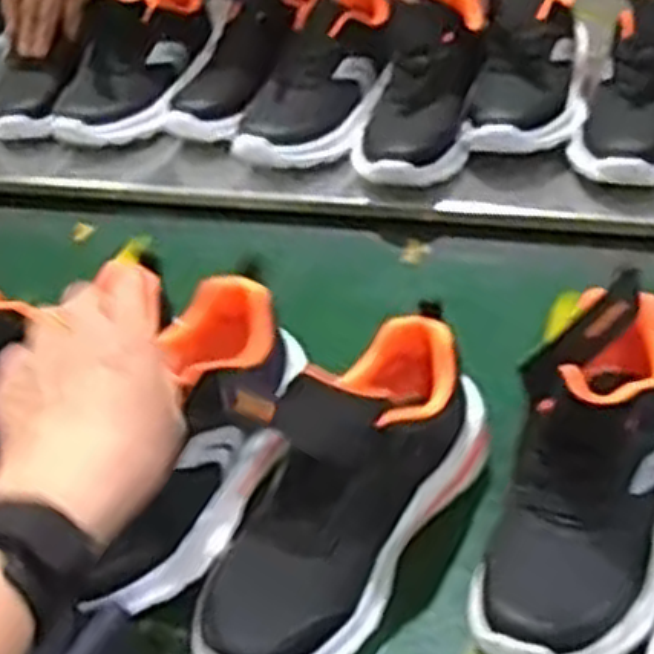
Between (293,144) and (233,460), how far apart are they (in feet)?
1.090

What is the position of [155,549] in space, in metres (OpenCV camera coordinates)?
(-0.090, 0.116, 0.552)

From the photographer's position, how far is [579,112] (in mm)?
832

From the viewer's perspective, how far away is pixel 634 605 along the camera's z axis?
51.0 cm

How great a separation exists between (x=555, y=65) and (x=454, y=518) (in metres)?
0.406

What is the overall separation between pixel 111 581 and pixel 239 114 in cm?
47.1

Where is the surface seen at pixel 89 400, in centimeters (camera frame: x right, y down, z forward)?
(-9.6, 3.0, 42.6)

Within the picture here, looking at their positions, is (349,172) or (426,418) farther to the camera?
(349,172)

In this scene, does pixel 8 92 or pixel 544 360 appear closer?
pixel 544 360

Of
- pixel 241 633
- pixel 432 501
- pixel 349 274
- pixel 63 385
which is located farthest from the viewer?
pixel 349 274

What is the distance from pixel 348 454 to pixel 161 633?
0.142 meters

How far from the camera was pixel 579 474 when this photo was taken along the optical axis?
513mm

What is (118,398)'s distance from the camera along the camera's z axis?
42.7 centimetres

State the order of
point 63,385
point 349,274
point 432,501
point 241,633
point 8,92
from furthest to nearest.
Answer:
point 8,92, point 349,274, point 432,501, point 241,633, point 63,385

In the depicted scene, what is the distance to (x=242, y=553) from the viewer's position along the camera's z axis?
53.6 cm

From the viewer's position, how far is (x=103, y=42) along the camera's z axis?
2.989 feet

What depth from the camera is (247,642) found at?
0.500 metres

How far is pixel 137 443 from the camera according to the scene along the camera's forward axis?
0.419 m

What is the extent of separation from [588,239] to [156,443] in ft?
1.510

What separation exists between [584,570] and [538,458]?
0.202 ft

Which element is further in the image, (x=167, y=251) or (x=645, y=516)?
(x=167, y=251)

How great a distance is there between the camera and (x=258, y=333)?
61.9 centimetres

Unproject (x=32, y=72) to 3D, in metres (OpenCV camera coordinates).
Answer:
(-0.265, -0.229, 0.957)
